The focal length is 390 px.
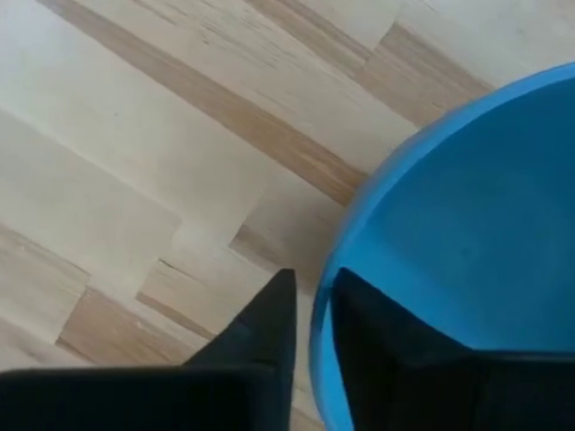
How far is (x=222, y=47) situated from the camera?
0.15 metres

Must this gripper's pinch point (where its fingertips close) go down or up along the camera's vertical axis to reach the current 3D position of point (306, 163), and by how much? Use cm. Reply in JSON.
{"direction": "up", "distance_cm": 4.1}

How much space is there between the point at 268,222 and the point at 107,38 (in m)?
0.10

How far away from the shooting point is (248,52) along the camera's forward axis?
0.504 ft

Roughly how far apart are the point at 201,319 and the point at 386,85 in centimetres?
13.5

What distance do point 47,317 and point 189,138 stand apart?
11.4 cm

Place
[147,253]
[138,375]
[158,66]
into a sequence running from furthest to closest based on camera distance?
[147,253] → [158,66] → [138,375]

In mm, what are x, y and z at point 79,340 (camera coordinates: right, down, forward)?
(-103, 62, 187)

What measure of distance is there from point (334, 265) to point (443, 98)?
0.10 meters

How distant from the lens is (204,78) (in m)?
0.16

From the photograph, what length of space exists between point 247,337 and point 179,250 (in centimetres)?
11.9

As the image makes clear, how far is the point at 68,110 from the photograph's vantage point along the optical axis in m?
0.16

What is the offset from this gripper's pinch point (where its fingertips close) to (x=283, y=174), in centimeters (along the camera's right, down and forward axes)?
(-0.9, -3.7, 5.9)

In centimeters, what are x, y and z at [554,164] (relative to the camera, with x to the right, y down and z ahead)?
(9.8, -1.9, 14.5)

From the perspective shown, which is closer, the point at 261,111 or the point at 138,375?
the point at 138,375

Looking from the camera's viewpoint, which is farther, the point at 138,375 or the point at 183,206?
the point at 183,206

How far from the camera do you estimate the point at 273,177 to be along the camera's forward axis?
16.8 centimetres

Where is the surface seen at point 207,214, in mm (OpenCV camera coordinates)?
(-36, 0, 172)

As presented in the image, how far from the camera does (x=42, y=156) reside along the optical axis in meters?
0.16

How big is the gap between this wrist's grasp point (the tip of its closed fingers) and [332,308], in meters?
0.01

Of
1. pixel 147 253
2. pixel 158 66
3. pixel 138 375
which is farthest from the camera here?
pixel 147 253

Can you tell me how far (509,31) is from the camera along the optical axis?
155 millimetres

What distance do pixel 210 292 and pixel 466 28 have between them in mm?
157

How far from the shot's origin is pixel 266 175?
0.551ft

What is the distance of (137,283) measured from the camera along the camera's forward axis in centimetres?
18.0

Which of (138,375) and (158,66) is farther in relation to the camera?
(158,66)

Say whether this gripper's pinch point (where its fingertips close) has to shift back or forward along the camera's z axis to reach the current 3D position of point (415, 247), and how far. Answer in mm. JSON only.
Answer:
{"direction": "forward", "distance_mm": 56}
